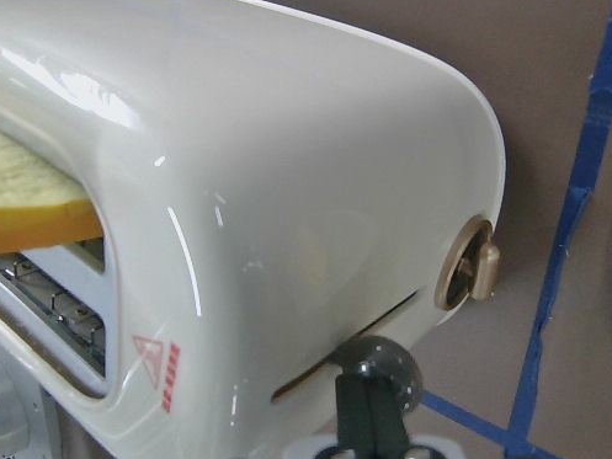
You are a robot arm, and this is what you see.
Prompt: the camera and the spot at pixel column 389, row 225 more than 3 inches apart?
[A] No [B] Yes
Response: B

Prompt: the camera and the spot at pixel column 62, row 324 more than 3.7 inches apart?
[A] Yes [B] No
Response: A

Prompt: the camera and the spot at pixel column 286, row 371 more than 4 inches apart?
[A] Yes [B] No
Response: A

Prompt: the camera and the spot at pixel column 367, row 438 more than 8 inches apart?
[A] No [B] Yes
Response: A

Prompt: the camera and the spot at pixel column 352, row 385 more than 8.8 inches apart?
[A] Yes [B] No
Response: B

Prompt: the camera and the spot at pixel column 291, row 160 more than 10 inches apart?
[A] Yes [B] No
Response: B

